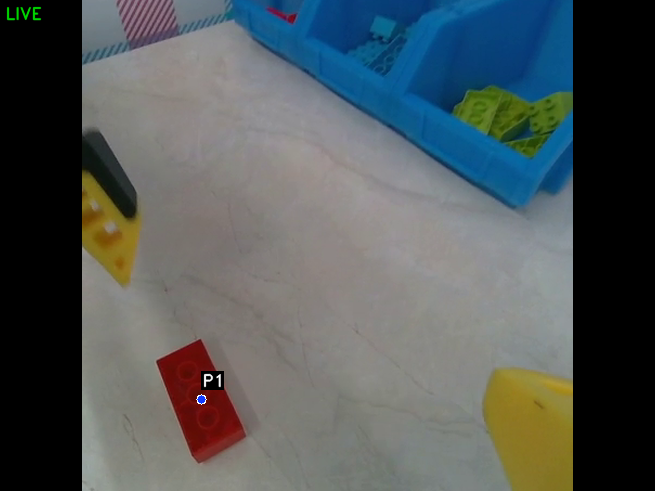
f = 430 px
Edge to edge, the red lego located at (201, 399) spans 0.03 m.
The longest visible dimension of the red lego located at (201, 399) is 0.07 m.
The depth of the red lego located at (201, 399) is 0.25 m.
